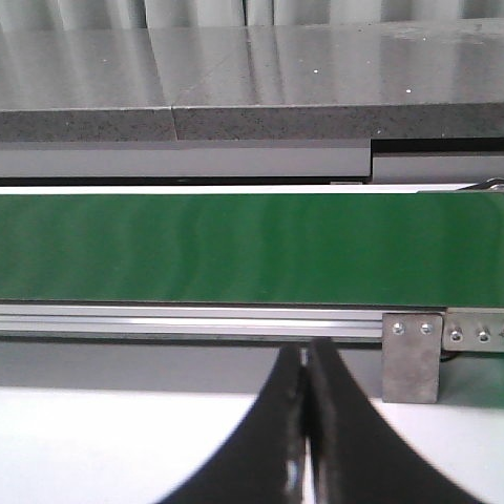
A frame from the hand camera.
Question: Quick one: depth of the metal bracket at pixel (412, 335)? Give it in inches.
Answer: 11.7 in

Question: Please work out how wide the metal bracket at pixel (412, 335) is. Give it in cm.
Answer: 3.3 cm

